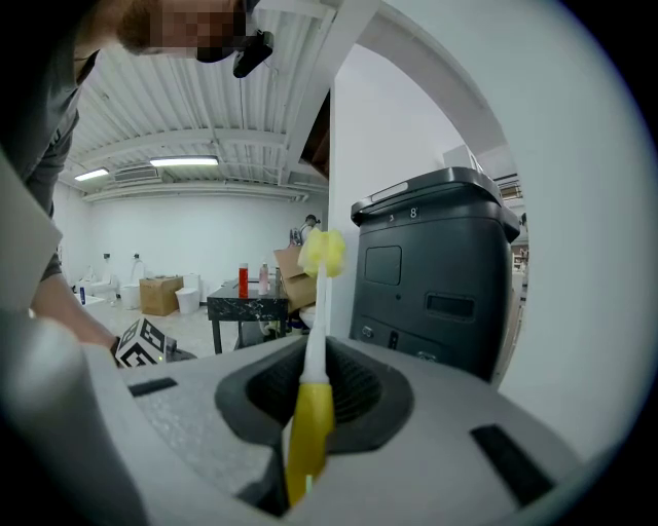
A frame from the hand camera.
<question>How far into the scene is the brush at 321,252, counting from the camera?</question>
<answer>0.167m.</answer>
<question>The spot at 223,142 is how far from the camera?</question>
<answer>1.593m.</answer>
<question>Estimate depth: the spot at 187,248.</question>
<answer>2.650m.</answer>
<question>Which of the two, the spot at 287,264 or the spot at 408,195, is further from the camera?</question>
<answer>The spot at 287,264.</answer>
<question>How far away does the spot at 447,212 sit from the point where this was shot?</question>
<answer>0.318m.</answer>
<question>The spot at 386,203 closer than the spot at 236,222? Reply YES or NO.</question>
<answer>YES.</answer>
